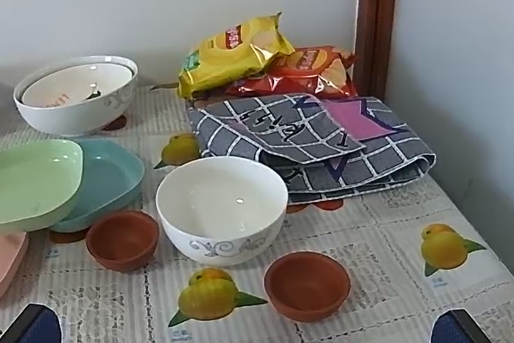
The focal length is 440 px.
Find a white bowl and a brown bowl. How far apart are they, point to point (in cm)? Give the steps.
White bowl: pixel (219, 205), depth ≈ 44.5 cm
Brown bowl: pixel (306, 286), depth ≈ 37.5 cm
Gap across the image ≈ 10.4 cm
Depth gap = 44.5 - 37.5 = 7.0 cm
Straight-line distance = √(gap across the image² + depth gap²) = √(10.4² + 7.0²) = 12.5 cm
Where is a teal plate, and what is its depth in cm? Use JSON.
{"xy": [112, 170], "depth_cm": 52.3}
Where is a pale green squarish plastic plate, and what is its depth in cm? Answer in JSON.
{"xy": [24, 186], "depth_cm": 45.4}
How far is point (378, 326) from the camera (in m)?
0.350
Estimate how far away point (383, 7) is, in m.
0.732
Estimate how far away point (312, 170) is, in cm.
49.8
